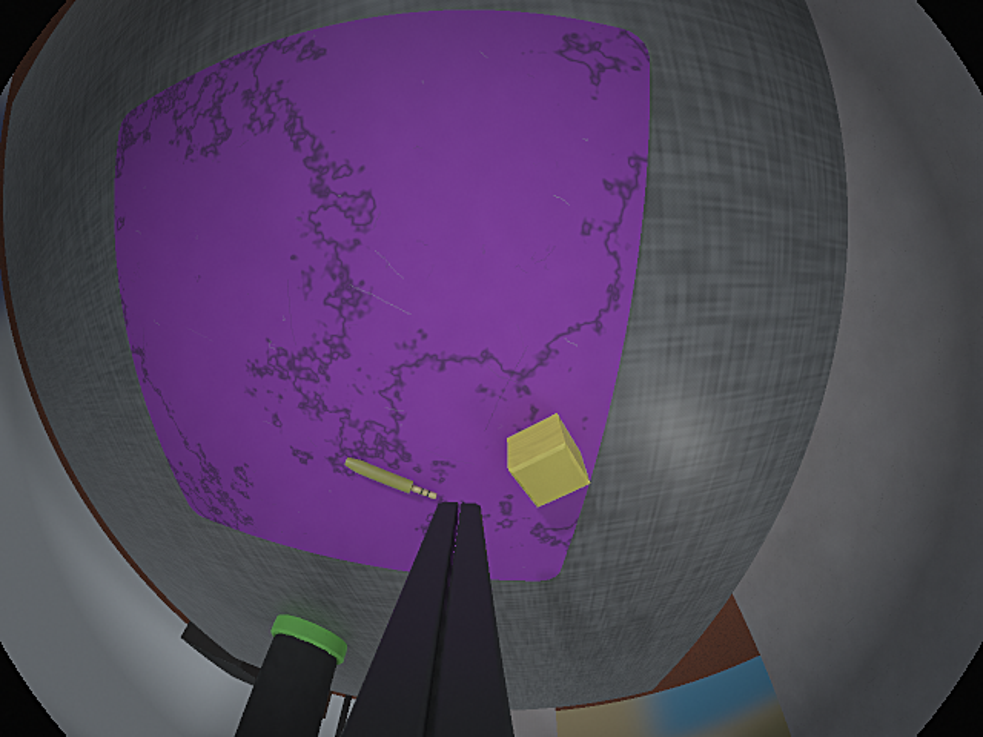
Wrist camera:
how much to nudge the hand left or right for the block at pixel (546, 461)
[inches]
right: 1.2 in
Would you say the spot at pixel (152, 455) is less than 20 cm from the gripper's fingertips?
no
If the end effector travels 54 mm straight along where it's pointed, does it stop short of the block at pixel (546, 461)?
no
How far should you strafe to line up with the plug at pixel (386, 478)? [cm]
left: 4.5 cm
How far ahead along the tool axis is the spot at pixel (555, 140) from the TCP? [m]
0.059 m
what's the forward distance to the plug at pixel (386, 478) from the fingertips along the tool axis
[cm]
5.6 cm
